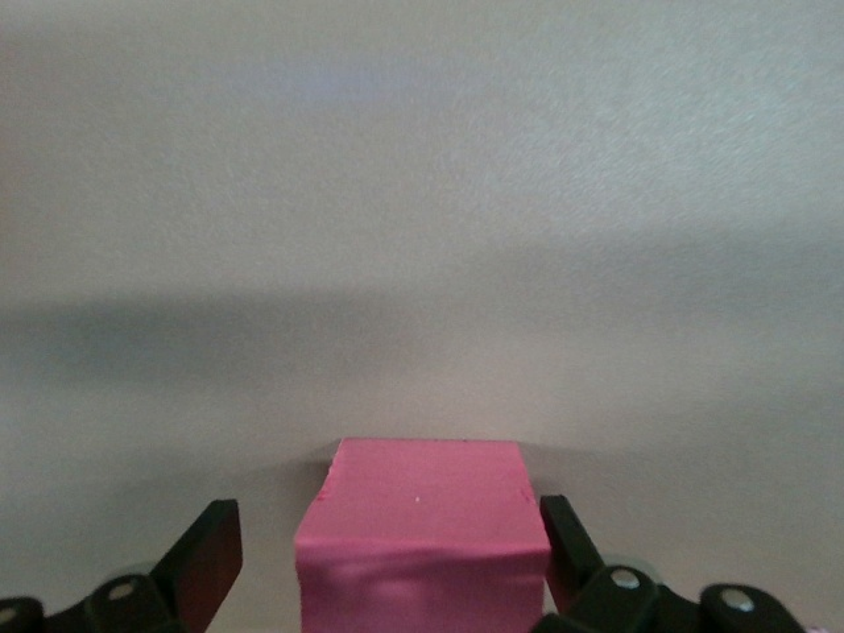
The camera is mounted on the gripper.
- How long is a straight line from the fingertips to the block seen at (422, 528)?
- 43 millimetres.
